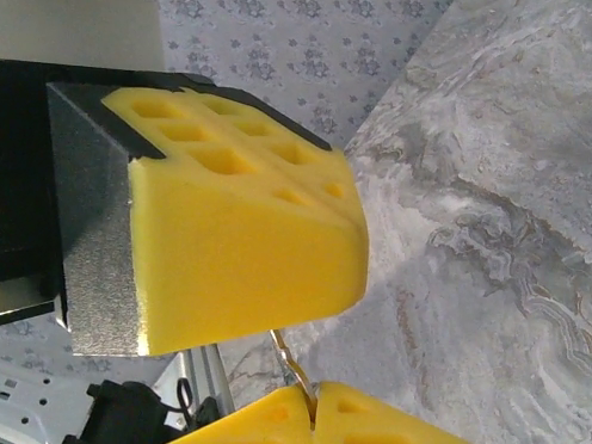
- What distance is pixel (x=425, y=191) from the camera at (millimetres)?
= 462
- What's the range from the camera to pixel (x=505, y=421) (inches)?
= 10.4
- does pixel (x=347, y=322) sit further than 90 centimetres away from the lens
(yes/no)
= no
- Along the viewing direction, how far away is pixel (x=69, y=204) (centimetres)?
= 8.8
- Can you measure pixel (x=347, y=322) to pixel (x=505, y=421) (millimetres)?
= 192
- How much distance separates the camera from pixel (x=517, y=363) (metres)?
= 0.280
